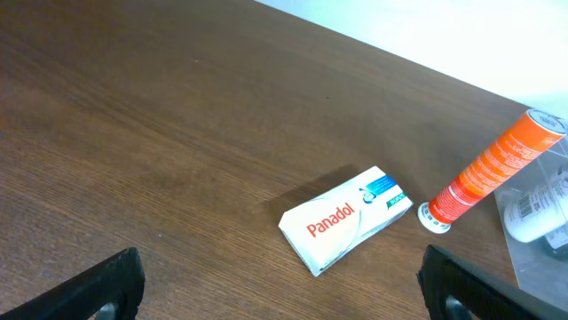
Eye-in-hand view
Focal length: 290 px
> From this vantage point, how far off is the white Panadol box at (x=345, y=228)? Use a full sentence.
The white Panadol box at (x=345, y=228) appears at a camera distance of 23.2 cm.
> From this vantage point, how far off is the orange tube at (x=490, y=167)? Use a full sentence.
The orange tube at (x=490, y=167) appears at a camera distance of 22.7 cm.
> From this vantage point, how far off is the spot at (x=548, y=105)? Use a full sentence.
The spot at (x=548, y=105) appears at a camera distance of 54.1 cm.
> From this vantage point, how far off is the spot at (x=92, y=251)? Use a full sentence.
The spot at (x=92, y=251) appears at a camera distance of 20.4 cm.
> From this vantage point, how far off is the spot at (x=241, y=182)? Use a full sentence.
The spot at (x=241, y=182) appears at a camera distance of 27.4 cm.
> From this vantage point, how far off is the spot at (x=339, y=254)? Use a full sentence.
The spot at (x=339, y=254) appears at a camera distance of 22.3 cm.
